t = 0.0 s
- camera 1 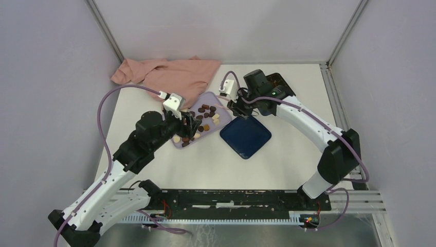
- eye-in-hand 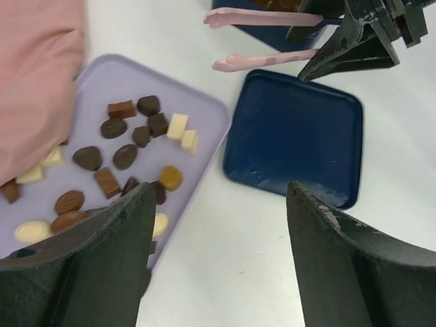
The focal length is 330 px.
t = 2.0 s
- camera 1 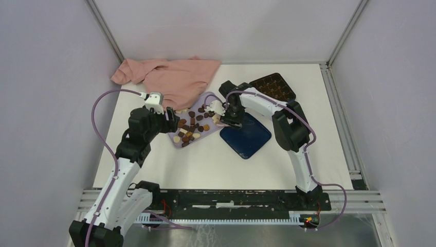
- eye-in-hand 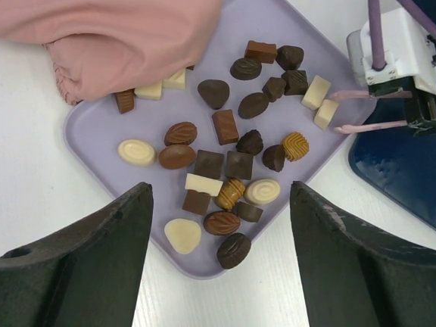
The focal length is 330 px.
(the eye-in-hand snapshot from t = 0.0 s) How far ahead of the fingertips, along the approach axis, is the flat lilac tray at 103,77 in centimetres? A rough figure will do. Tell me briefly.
29 cm forward.
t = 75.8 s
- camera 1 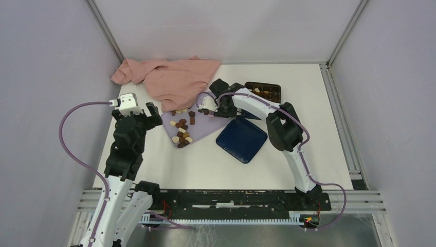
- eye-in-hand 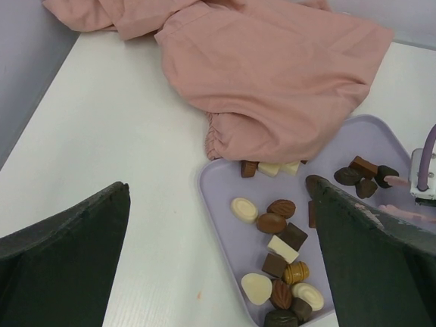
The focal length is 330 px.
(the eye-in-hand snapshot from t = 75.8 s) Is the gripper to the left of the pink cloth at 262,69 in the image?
yes
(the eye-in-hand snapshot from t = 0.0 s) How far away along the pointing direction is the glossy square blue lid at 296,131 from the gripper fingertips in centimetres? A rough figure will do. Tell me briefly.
About 23 cm along the axis.
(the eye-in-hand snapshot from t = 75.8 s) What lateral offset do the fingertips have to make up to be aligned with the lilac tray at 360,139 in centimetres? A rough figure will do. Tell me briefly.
Roughly 21 cm right.
